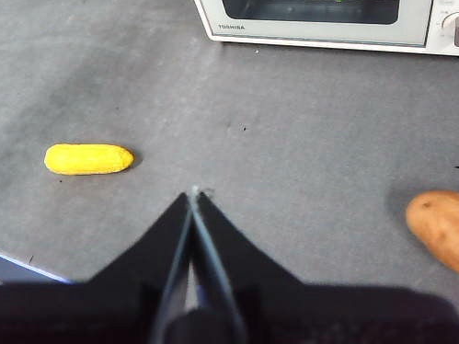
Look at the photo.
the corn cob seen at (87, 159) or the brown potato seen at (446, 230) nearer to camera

The brown potato

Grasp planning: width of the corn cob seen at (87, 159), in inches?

1.6 inches

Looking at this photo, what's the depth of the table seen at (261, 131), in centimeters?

54.8 centimeters

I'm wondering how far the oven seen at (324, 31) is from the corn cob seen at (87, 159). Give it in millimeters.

359 millimeters

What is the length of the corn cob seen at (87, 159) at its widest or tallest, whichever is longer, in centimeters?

13.4 centimeters

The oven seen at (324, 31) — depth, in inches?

21.6 inches

